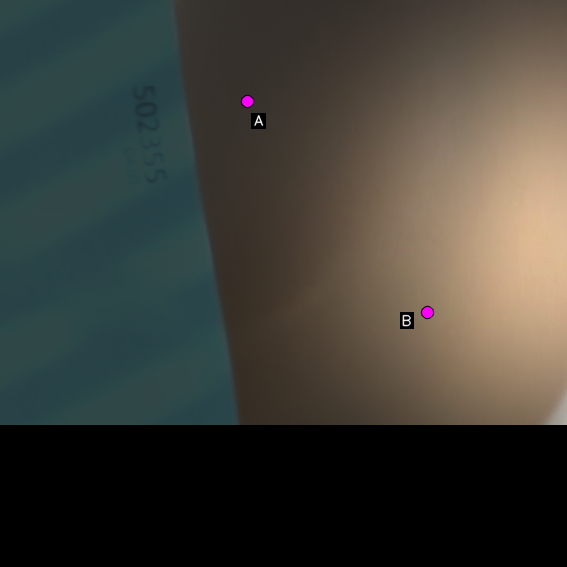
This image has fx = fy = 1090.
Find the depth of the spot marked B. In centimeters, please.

Along the camera's viewing axis, the spot marked B is 22.8 cm out.

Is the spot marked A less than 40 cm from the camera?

yes

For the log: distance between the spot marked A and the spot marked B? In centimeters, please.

The vector from the spot marked A to the spot marked B has a length of 6.8 cm.

